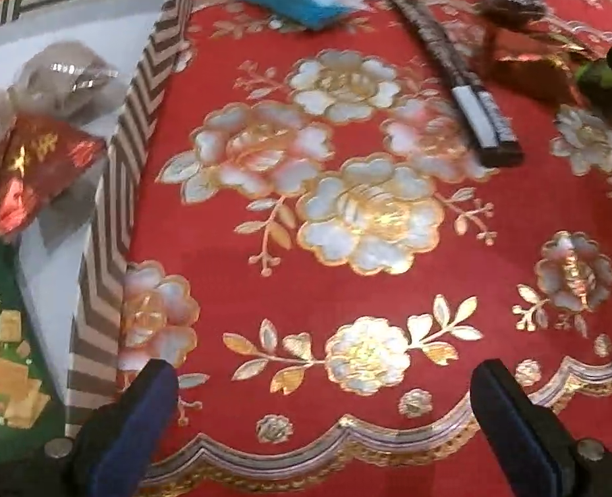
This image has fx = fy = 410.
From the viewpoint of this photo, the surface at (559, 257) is 6.5 inches away.
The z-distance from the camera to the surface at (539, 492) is 2.4 inches.
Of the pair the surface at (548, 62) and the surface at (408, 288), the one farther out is the surface at (548, 62).
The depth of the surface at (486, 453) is 5.1 inches.
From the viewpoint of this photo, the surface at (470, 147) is 7.3 inches away.
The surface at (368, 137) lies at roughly 7.2 inches from the camera.
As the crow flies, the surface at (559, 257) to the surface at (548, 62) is 4.6 inches.
